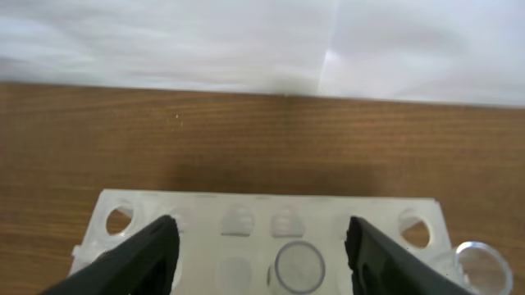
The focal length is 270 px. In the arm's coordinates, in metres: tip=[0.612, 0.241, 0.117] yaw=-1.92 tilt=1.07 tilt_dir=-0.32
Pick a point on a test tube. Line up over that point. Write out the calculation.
Test tube: pixel (296, 271)
Where the gripper would land: (265, 254)
Gap right in the picture ~ 0.015 m
Gap up in the picture ~ -0.007 m
Picture right, in the arm's axes = (cos(yaw), sin(yaw)) = (cos(-1.92), sin(-1.92)) = (-0.342, -0.940)
Picture up, in the arm's axes = (-sin(yaw), cos(yaw)) = (0.940, -0.342)
Move = gap right * picture right + gap up * picture up = 0.015 * (-0.342, -0.940) + (-0.007) * (0.940, -0.342) = (-0.012, -0.012) m
New position = tip + move = (0.612, 0.241) + (-0.012, -0.012) = (0.600, 0.229) m
Length of the move = sqrt((-0.012)**2 + (-0.012)**2) = 0.017 m
Lined up before moving (within 0.02 m)? 0.017 < 0.02, so yes
